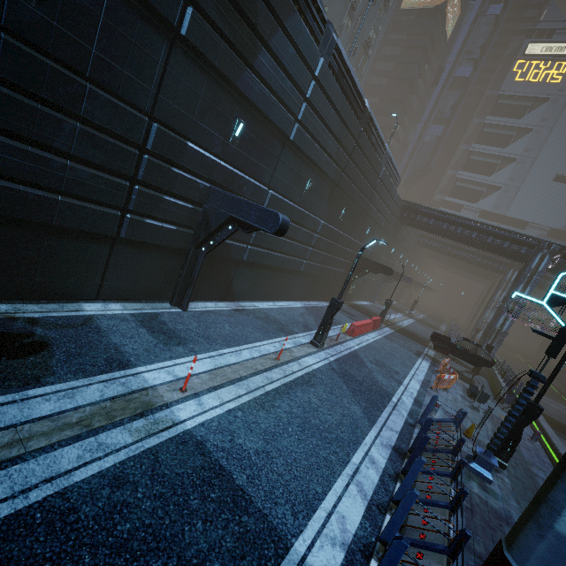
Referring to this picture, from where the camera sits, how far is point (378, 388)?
11.8m

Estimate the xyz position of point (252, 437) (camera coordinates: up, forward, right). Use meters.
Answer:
(-3.50, 6.42, -0.69)

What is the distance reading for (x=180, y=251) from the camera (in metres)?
11.1

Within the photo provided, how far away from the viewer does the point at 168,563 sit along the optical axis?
3.73 m

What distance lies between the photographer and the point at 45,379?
5.66 meters

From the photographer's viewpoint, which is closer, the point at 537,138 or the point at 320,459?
the point at 320,459

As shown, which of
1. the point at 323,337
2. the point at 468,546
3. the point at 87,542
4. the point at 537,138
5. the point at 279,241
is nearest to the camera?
the point at 87,542

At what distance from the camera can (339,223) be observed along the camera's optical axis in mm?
20891

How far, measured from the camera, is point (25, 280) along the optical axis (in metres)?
7.62

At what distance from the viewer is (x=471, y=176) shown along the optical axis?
61531 millimetres

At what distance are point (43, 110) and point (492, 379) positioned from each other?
27.4 metres

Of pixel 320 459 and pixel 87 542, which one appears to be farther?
pixel 320 459

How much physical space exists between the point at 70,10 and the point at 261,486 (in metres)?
10.7

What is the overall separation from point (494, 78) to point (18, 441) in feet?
299

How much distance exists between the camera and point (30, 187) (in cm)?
688

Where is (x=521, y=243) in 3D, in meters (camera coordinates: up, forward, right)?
(3.51, 25.25, 21.27)

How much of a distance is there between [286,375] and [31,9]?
36.0 ft

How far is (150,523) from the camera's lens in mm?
4066

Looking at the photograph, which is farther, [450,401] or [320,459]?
[450,401]

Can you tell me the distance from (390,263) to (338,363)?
27.9 m

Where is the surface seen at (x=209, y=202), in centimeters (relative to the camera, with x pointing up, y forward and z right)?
(300, 1060, -277)

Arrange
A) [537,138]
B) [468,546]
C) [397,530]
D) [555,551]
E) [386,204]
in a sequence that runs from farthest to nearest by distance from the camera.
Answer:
[537,138] > [386,204] > [468,546] > [397,530] > [555,551]

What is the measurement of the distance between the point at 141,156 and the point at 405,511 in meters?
10.7
